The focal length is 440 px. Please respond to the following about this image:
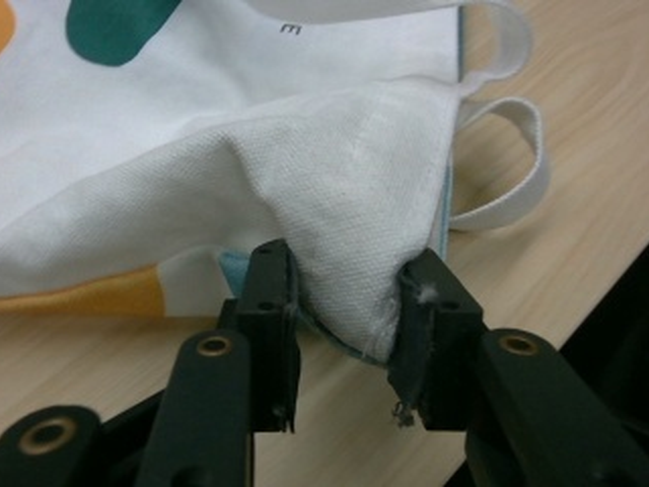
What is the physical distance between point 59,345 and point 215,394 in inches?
4.96

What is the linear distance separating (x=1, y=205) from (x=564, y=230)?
0.22 m

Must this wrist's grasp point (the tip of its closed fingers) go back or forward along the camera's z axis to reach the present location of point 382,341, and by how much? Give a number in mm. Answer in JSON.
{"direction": "back", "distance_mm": 21}

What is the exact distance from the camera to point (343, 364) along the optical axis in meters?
0.15

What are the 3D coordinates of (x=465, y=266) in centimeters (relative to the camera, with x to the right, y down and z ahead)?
(5.3, 0.9, 16.8)

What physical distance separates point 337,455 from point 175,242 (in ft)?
0.27

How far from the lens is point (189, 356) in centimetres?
6.8

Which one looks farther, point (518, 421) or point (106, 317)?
point (106, 317)

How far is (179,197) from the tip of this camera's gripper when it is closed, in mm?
50

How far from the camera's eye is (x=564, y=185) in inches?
7.36

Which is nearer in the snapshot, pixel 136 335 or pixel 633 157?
pixel 136 335

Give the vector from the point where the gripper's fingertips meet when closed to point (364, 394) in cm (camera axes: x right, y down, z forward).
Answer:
(0.8, 4.2, 3.0)

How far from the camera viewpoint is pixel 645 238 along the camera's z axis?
0.17 metres

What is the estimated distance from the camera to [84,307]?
152mm

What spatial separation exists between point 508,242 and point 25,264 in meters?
0.17

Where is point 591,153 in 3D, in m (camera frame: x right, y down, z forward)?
(0.116, -0.039, 0.196)

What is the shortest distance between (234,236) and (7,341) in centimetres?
9.9

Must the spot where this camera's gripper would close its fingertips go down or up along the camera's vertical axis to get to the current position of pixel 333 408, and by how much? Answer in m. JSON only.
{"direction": "down", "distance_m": 0.046}

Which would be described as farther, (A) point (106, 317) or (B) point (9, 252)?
(A) point (106, 317)

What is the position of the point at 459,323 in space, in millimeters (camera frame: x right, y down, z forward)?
(23, 14, 77)

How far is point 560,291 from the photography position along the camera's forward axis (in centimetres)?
16.2

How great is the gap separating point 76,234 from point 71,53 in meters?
0.13

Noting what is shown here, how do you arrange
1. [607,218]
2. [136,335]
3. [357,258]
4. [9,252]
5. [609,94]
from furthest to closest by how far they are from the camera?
[609,94] > [607,218] > [136,335] > [9,252] > [357,258]

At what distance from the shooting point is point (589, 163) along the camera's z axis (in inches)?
7.60

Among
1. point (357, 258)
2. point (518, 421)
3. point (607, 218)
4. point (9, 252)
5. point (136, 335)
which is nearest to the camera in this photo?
point (518, 421)

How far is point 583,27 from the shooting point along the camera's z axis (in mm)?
241

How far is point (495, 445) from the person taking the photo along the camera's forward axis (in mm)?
70
